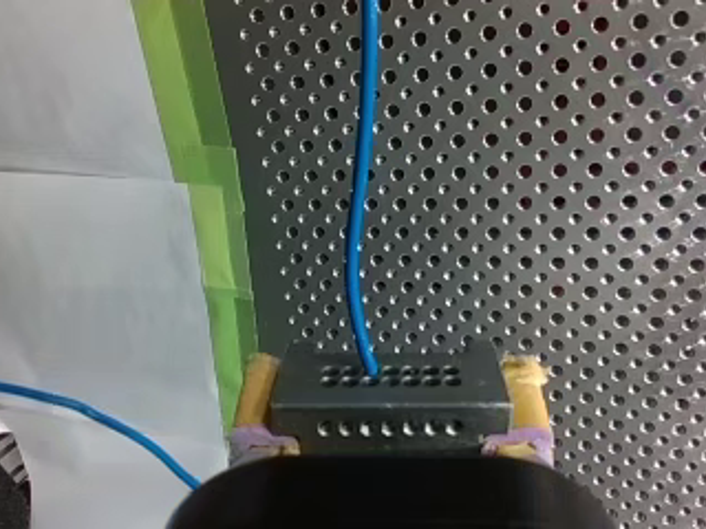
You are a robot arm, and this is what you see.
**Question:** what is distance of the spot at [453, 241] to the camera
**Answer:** 43.2 centimetres

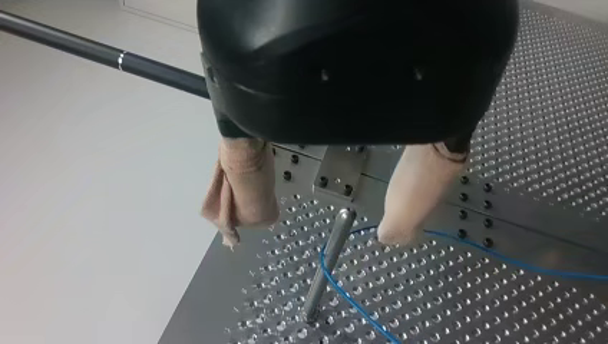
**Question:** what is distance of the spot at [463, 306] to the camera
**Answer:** 44.0 centimetres

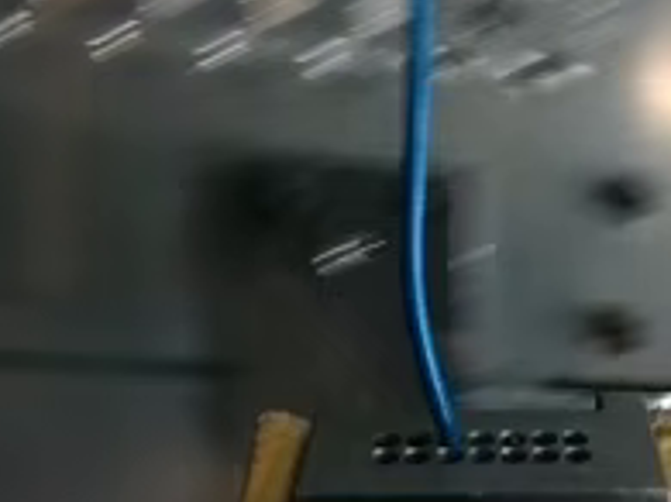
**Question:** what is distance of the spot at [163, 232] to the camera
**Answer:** 21.7 centimetres

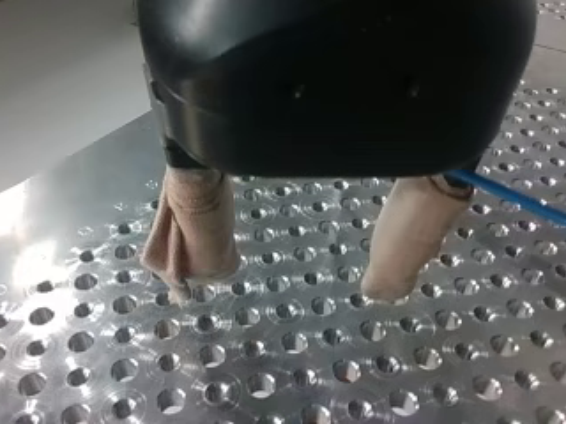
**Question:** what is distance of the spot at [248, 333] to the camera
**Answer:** 18.7 centimetres

